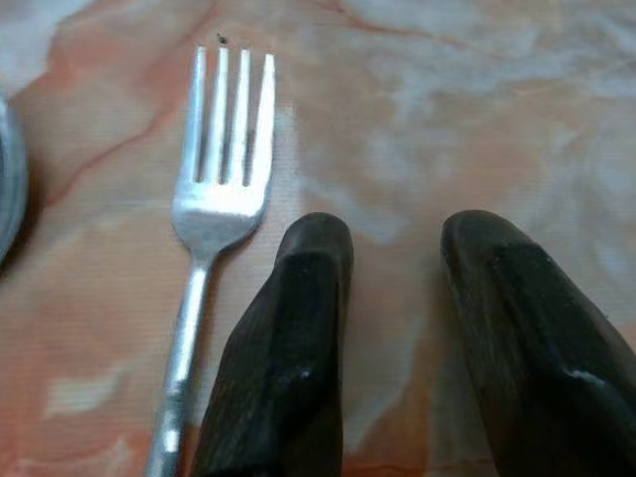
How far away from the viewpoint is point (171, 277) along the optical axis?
10.8 centimetres

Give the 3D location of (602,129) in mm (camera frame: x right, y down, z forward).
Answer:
(93, -36, 142)

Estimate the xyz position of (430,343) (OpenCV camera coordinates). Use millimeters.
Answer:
(26, 25, 105)

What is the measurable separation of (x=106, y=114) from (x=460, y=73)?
0.113m

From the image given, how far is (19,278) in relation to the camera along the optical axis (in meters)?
0.104

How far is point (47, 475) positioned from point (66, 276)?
0.042 metres

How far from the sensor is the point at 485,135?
0.135m

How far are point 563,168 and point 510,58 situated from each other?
0.153ft

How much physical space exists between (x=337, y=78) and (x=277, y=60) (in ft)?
0.067

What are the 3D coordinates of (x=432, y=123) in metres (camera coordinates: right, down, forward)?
(0.035, -0.036, 0.135)

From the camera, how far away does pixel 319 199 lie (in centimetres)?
12.0

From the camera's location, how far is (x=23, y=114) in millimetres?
125

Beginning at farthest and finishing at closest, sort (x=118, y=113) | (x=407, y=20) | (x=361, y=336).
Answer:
(x=407, y=20) → (x=118, y=113) → (x=361, y=336)

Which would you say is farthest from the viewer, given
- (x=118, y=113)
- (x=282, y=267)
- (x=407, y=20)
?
(x=407, y=20)

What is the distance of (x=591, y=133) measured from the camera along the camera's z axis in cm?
14.0

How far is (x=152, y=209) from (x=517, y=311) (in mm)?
91

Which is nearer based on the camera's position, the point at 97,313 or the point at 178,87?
the point at 97,313

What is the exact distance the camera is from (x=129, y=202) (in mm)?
116

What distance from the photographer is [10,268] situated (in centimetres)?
10.5

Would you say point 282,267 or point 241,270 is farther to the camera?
point 241,270

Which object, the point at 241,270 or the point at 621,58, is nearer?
the point at 241,270

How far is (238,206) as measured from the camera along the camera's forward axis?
0.375ft
